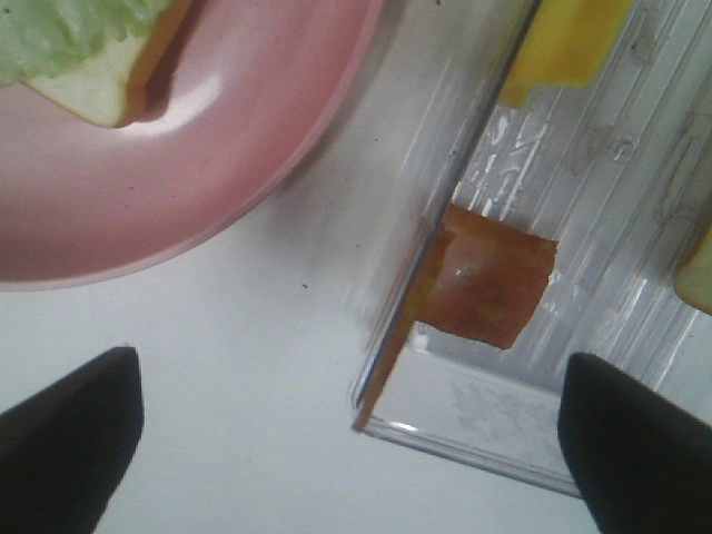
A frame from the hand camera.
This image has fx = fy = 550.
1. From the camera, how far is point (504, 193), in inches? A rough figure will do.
approx. 8 inches
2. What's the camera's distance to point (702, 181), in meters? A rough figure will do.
approx. 0.20 meters
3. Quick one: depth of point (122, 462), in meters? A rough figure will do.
approx. 0.11 meters
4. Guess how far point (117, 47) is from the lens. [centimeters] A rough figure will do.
approx. 15 centimeters
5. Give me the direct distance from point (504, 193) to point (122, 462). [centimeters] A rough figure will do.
approx. 14 centimeters
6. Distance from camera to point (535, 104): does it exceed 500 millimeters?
no
